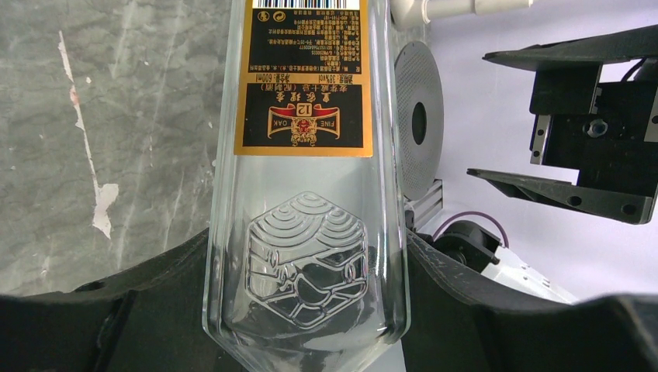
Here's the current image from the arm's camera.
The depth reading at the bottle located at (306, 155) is 0.109 metres.
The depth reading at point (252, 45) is 0.117 metres.
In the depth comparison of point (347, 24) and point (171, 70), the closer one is point (347, 24).
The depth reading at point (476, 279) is 0.084 metres.
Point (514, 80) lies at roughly 0.617 metres from the camera.
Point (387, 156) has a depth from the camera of 0.113 metres.
